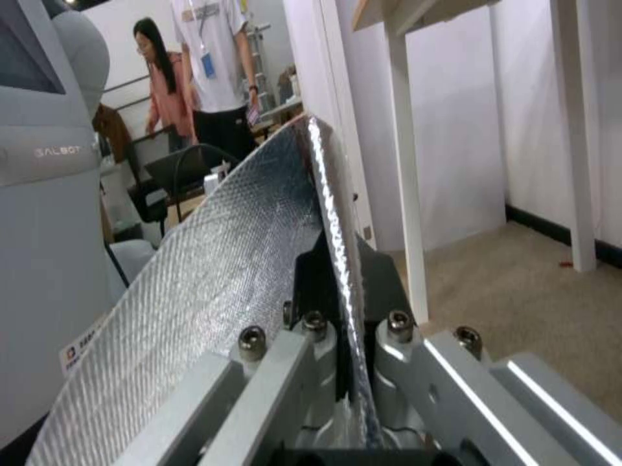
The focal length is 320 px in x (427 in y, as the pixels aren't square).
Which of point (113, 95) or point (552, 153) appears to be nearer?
point (552, 153)

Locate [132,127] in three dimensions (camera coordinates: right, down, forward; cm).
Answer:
(-176.3, -78.5, 307.5)

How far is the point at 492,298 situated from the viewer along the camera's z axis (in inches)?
40.59

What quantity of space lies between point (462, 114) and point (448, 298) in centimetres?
61.1

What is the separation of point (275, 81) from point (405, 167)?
363.5 centimetres

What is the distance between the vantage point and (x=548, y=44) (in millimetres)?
1046

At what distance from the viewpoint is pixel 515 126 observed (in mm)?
1288

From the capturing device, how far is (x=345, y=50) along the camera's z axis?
124.1cm

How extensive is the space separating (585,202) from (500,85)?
55.7 centimetres

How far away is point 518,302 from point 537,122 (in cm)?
54.9

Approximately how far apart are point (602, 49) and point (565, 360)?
0.660m

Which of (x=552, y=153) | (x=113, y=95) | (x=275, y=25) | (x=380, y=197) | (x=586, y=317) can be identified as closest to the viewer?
(x=586, y=317)

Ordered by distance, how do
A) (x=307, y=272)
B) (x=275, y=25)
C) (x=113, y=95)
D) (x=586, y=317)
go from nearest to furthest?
(x=307, y=272), (x=586, y=317), (x=113, y=95), (x=275, y=25)

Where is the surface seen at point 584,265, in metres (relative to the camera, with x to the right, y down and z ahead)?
(0.862, 0.075, 0.981)

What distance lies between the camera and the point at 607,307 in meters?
0.848

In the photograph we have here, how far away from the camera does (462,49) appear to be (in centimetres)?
127.0

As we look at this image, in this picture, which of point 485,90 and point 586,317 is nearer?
point 586,317

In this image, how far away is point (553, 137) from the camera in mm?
1105

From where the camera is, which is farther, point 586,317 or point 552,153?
point 552,153

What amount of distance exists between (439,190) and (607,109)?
1.899ft

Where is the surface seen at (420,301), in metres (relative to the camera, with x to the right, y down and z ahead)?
(0.348, 0.164, 1.005)

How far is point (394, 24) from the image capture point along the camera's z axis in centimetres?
80.5

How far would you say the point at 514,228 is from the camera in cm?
137.3
